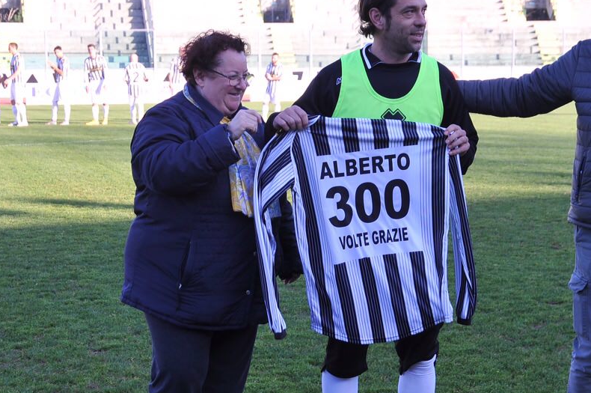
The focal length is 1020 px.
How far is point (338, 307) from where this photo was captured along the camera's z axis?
3759mm

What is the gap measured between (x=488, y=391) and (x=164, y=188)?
2419 millimetres

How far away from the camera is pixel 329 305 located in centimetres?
376

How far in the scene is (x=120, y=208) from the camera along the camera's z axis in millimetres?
11352

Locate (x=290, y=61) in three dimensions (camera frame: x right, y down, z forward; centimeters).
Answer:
(-19, -566, 4284)

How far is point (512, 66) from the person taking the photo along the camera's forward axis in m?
43.1

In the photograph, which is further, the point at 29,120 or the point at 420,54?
the point at 29,120

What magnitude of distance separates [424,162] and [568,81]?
695mm

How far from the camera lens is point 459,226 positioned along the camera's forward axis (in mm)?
3953

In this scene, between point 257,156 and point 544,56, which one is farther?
point 544,56

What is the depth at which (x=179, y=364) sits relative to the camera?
3.67 m

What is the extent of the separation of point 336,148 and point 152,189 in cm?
69

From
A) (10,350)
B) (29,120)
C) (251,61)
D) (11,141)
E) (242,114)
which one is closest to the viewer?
(242,114)

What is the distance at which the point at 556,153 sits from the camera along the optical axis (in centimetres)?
1687

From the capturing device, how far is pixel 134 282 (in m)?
3.68

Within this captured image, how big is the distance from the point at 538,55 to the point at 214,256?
145 feet

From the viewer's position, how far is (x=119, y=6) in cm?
4997

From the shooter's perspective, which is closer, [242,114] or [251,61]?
[242,114]

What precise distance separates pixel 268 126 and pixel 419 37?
0.64 m

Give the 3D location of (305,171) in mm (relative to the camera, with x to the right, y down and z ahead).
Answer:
(38, -91, 3743)

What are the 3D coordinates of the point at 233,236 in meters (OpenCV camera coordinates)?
(-0.22, 0.14, 3.66)

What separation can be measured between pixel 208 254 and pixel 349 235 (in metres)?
0.54

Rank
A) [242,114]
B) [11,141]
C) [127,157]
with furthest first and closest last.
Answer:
1. [11,141]
2. [127,157]
3. [242,114]
